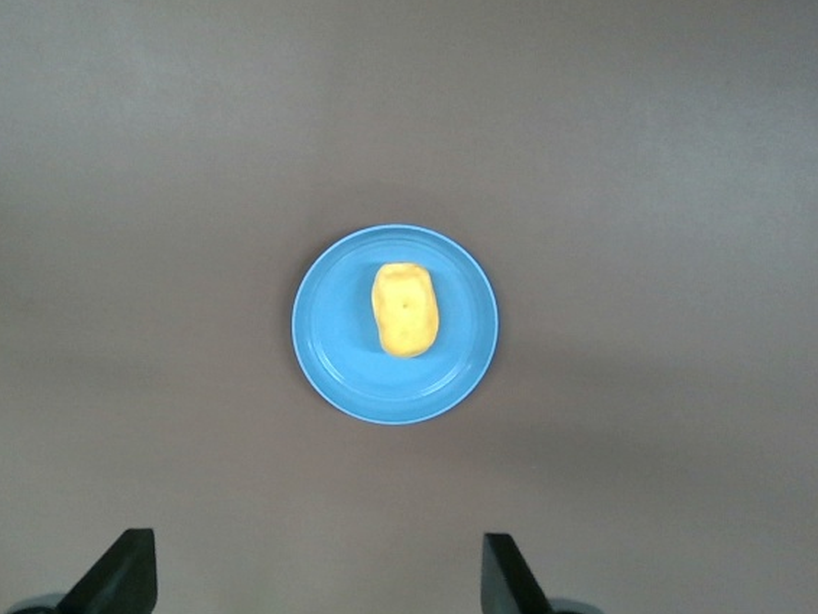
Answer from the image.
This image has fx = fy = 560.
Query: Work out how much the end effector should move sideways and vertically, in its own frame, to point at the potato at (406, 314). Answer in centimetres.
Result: 5.5 cm to the right, 4.5 cm up
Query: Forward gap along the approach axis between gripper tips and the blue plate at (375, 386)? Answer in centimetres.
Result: around 40.6 cm
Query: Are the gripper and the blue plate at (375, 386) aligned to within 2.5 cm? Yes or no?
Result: no
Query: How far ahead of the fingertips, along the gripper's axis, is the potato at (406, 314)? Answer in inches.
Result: around 13.6 in
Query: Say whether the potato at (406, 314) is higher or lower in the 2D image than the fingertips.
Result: higher
